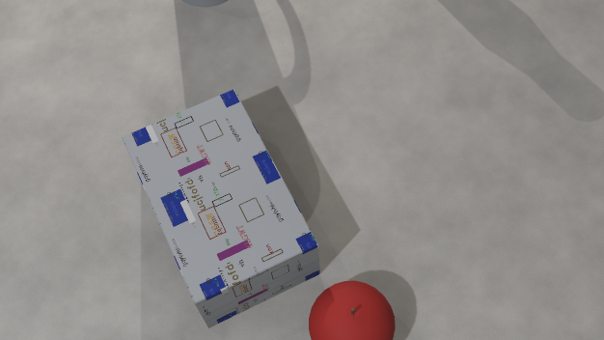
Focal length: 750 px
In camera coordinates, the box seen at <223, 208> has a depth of 59.3 cm.
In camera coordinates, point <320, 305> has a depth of 57.3 cm.
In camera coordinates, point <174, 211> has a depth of 59.3 cm.
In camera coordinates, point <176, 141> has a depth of 62.2 cm.
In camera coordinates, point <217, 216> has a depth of 59.0 cm.
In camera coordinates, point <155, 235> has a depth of 66.2 cm.
